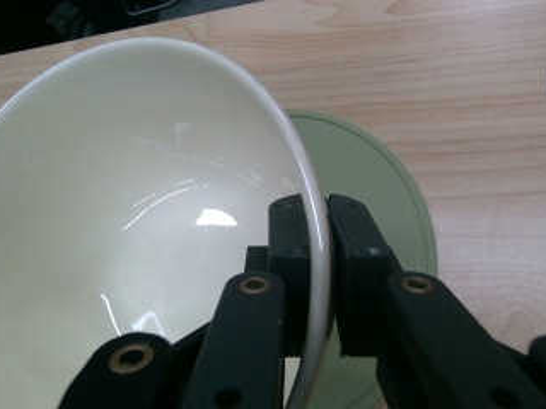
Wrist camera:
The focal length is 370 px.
The bowl at pixel (120,222) sits 14 centimeters from the camera.
From where the picture was taken, pixel (476,198) is about 15 centimeters away.
Between pixel (197,176) and pixel (309,40), the object deeper in the scene is pixel (309,40).
